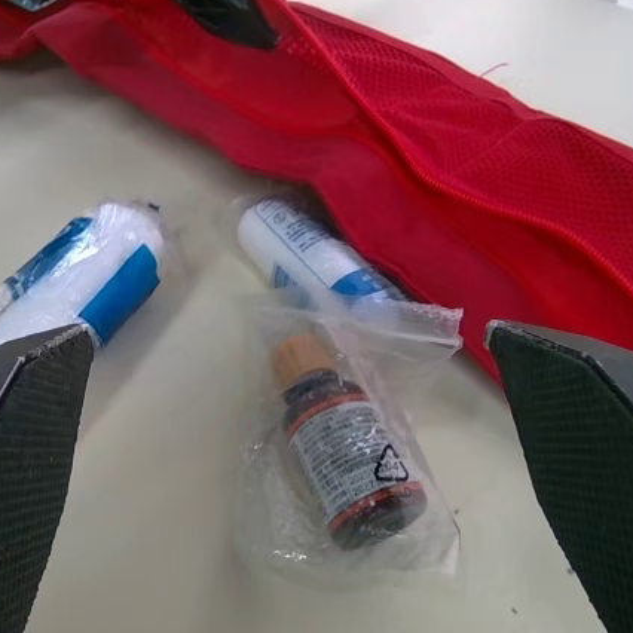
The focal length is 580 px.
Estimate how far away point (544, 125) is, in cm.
23.2
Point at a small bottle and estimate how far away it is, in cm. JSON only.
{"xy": [364, 479], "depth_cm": 15.6}
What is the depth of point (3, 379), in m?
0.073
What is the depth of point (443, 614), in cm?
15.2
